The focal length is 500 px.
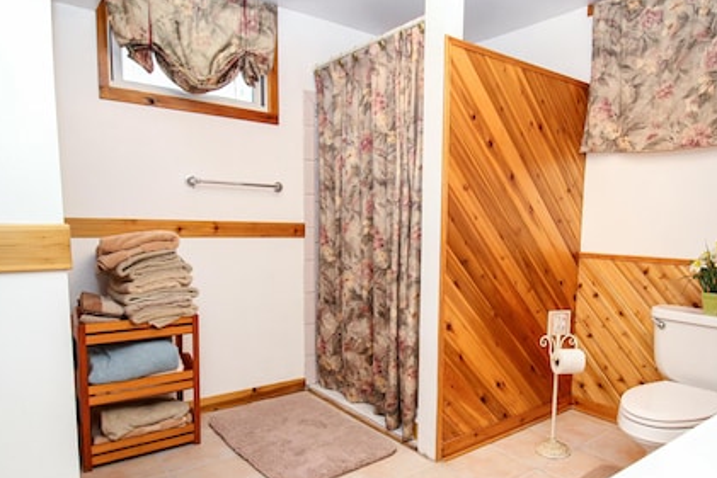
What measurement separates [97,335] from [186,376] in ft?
1.37

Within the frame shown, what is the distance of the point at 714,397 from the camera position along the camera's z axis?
1.80m

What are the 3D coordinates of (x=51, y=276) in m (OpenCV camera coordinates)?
(-0.64, 0.09, 1.15)

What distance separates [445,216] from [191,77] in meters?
1.52

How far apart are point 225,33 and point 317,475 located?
2.27m

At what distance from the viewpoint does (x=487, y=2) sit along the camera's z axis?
9.25 feet

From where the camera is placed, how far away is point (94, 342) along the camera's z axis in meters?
2.25

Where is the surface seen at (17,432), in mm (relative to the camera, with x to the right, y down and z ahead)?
(-706, 415, 1117)

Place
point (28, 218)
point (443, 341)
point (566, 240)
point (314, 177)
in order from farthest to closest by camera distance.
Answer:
1. point (314, 177)
2. point (566, 240)
3. point (443, 341)
4. point (28, 218)

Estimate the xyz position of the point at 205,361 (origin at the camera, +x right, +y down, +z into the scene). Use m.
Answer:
(-0.84, 0.70, 2.89)

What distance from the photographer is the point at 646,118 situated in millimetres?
2385

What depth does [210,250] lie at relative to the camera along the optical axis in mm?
2903

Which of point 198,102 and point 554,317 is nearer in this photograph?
point 554,317

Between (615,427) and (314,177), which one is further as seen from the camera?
(314,177)

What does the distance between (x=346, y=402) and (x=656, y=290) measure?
1815mm

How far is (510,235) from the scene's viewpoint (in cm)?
237

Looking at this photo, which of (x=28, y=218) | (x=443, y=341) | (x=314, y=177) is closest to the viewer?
(x=28, y=218)

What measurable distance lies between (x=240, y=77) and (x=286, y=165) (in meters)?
0.53

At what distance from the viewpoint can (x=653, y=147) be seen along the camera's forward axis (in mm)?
2353

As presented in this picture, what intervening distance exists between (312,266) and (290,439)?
1.13 metres

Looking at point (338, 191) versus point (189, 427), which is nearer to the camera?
point (189, 427)

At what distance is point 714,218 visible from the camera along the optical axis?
7.15 ft

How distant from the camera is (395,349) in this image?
2.48 metres
